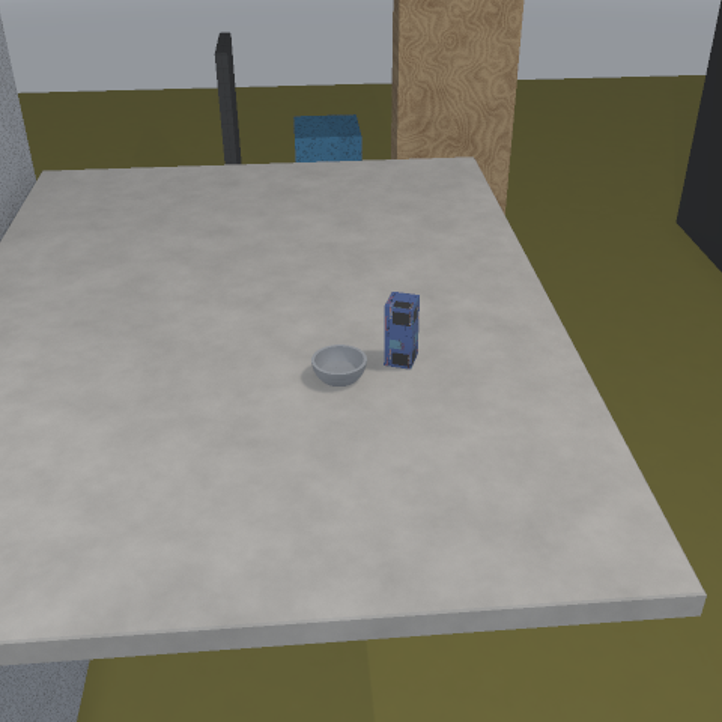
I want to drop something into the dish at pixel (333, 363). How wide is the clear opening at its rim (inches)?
2.2
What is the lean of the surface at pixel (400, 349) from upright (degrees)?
0
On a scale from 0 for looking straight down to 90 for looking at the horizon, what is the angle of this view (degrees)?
57
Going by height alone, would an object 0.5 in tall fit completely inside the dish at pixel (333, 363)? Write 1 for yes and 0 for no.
1
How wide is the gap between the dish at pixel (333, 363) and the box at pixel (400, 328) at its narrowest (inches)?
1.0
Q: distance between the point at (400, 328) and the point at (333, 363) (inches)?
3.7
